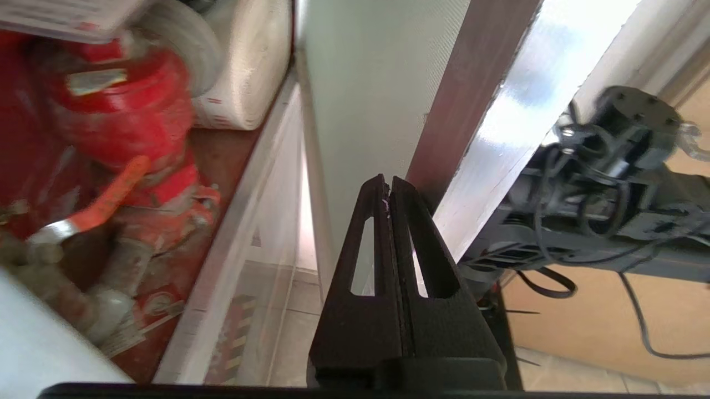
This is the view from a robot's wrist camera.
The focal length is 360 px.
* **distance from camera to the spot at pixel (x=616, y=221):** 30.3 cm
* **the spot at pixel (x=676, y=380) camera range:** 132.0 cm
* **the spot at pixel (x=616, y=221) → the spot at pixel (x=584, y=184) length:** 4.2 cm
* **the spot at pixel (x=584, y=184) z-depth:** 30.2 cm
* **the spot at pixel (x=223, y=85) depth value:** 42.7 cm
* **nearer of the spot at pixel (x=35, y=66) and the spot at pixel (x=244, y=247):** the spot at pixel (x=35, y=66)
* **measured distance the spot at pixel (x=223, y=85) to the spot at pixel (x=130, y=327):** 28.0 cm
